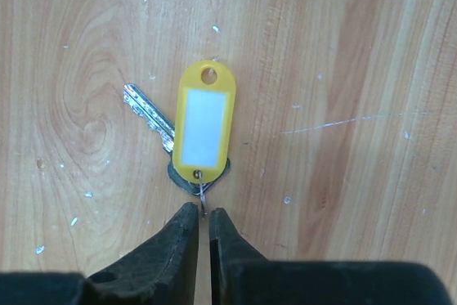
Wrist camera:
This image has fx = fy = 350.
Is there a yellow tag in this image? True or false?
true
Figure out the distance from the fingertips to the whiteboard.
no whiteboard visible
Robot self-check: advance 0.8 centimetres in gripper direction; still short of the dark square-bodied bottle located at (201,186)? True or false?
not in the image
